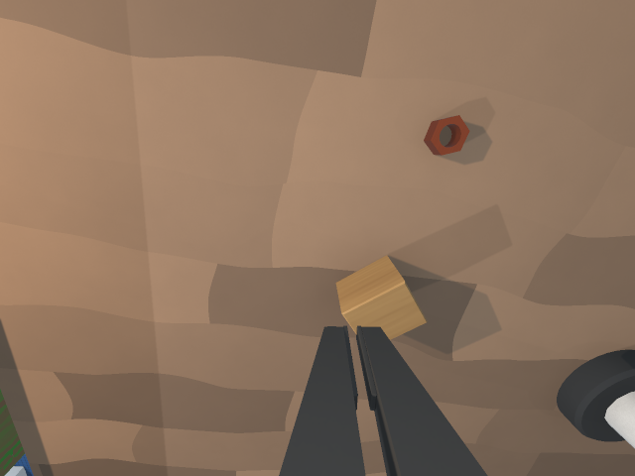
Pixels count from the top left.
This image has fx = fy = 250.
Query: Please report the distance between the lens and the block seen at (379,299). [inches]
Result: The block seen at (379,299) is at a depth of 5.8 inches.
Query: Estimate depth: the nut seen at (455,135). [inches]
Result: The distance between the lens and the nut seen at (455,135) is 5.8 inches.
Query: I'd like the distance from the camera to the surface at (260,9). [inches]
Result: The range from the camera to the surface at (260,9) is 5.1 inches.
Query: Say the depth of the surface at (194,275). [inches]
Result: From the lens, the surface at (194,275) is about 7.1 inches away.
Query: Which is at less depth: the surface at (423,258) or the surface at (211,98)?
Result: Of the two, the surface at (423,258) and the surface at (211,98), the one nearest the camera is the surface at (211,98).
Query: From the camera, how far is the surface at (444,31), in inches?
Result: Relative to the camera, the surface at (444,31) sits at a depth of 5.3 inches.
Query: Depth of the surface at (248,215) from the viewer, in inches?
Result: Seen from the camera, the surface at (248,215) lies at a depth of 6.6 inches.
